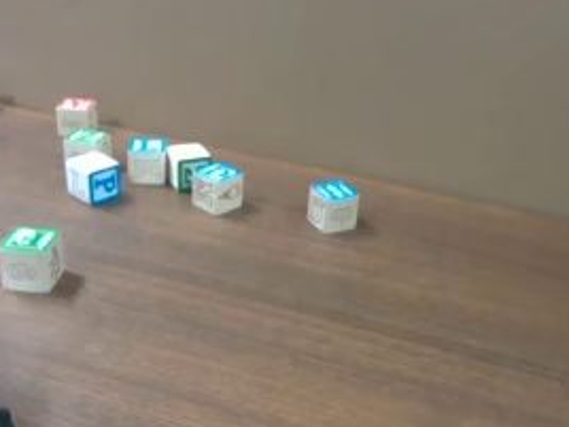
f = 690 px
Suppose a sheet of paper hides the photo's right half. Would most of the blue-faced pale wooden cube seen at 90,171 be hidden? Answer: no
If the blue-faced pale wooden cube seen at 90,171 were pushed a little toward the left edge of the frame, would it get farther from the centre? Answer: yes
